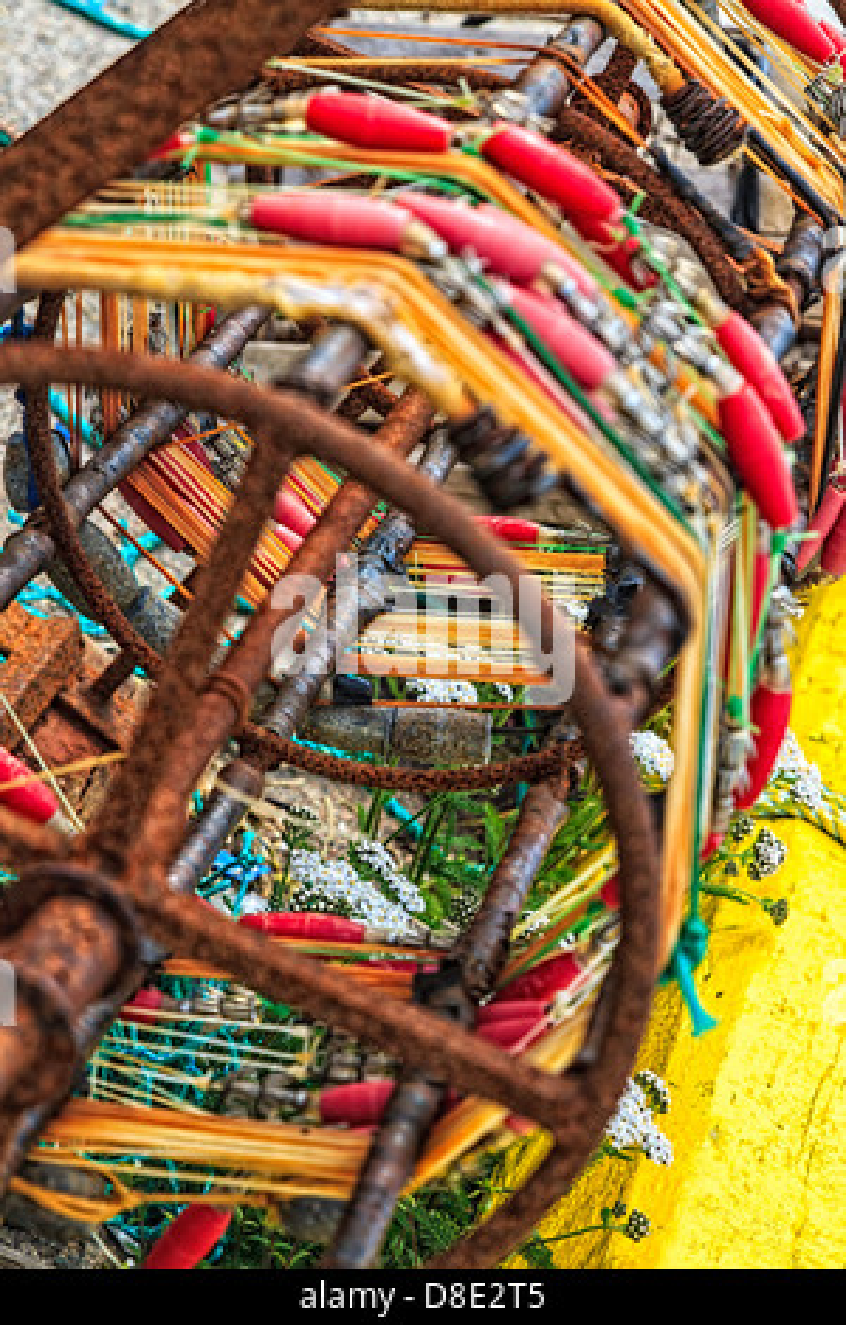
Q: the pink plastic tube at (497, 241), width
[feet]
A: Somewhere near 0.1 feet.
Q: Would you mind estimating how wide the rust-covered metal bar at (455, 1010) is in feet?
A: Best guess: 0.1 feet.
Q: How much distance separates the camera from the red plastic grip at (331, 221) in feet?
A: Somewhere near 4.2 feet.
